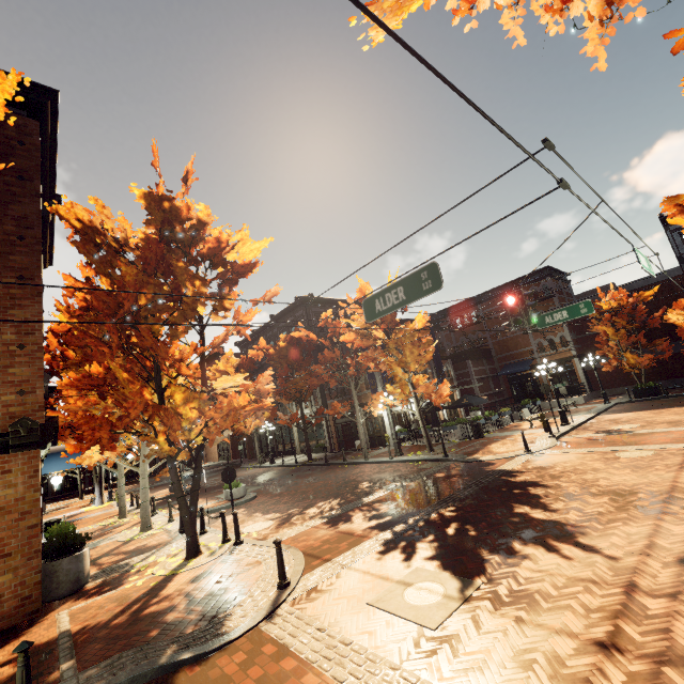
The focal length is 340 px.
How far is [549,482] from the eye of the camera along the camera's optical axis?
9.81 meters

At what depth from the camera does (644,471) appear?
358 inches

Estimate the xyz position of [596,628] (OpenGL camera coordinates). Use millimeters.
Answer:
(3010, -3389, -4039)

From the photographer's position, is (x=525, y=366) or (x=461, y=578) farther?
(x=525, y=366)

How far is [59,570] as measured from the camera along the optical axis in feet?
26.5

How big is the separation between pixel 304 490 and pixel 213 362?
37976mm

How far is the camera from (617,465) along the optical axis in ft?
33.2

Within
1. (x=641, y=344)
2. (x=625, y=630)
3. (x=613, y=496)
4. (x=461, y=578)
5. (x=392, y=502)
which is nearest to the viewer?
(x=625, y=630)

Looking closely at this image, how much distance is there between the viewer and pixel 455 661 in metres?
3.99

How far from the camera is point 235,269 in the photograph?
33.0 feet

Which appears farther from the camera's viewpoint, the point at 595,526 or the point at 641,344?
the point at 641,344

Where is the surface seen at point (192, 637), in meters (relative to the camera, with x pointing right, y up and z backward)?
(-2.39, -4.75, -5.49)

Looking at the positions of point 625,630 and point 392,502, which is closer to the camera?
point 625,630

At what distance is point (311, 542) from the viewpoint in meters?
8.85

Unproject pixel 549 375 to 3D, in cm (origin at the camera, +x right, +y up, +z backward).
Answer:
(1152, -187, -1895)

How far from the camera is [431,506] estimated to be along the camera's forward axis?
9836 mm

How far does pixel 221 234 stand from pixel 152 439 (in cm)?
601

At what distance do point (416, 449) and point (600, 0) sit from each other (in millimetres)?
20140

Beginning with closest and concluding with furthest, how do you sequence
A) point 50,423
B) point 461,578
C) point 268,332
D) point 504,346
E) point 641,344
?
point 461,578 → point 50,423 → point 641,344 → point 504,346 → point 268,332

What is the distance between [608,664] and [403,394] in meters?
16.0

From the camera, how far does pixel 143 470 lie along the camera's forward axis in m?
13.9

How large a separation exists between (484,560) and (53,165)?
18186 mm

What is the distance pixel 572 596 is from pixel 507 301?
6.28 m
